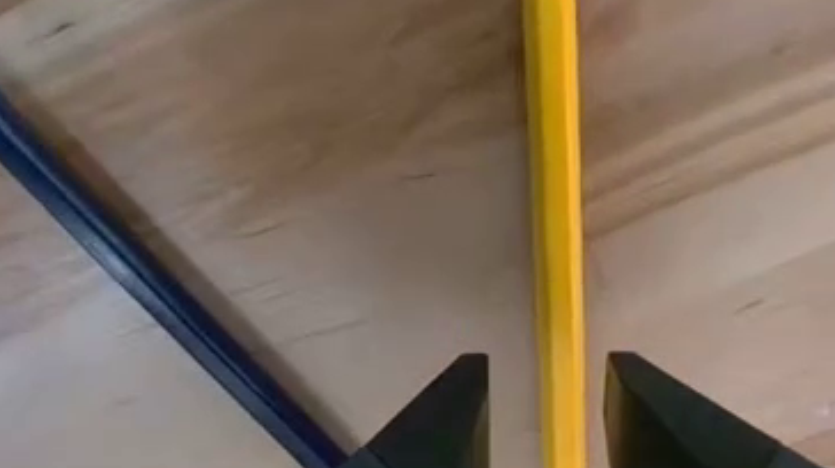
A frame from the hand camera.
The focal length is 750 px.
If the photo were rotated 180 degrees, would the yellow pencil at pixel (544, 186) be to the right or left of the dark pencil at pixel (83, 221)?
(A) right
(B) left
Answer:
(B) left
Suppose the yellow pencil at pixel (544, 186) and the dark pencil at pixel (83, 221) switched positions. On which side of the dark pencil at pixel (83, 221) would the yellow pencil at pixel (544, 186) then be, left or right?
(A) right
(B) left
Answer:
(B) left
